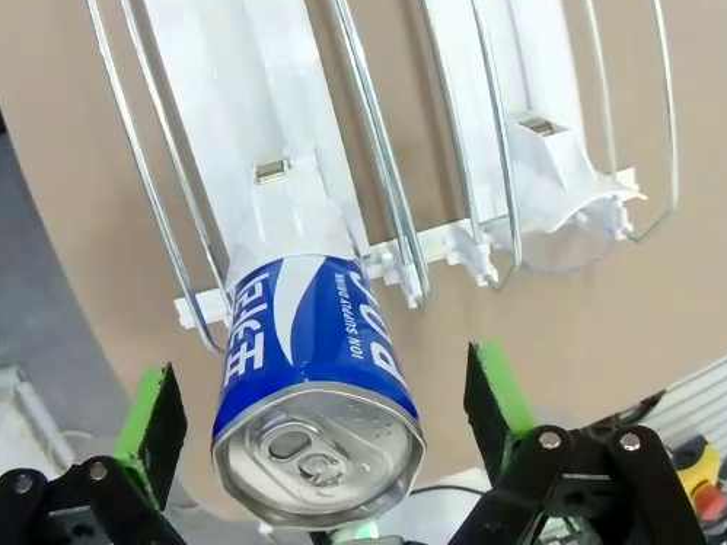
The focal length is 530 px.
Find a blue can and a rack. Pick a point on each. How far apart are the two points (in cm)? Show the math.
Blue can: at (318, 439), depth ≈ 11.1 cm
Rack: at (236, 63), depth ≈ 21.6 cm
Gap in the image plane ≈ 12.1 cm
Depth gap = 21.6 - 11.1 = 10.5 cm
Straight-line distance = sqrt(gap in the image plane^2 + depth gap^2) = sqrt(12.1^2 + 10.5^2) = 16.0 cm
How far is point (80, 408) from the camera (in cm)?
136.0
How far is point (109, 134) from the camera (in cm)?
22.9
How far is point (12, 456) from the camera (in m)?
1.213
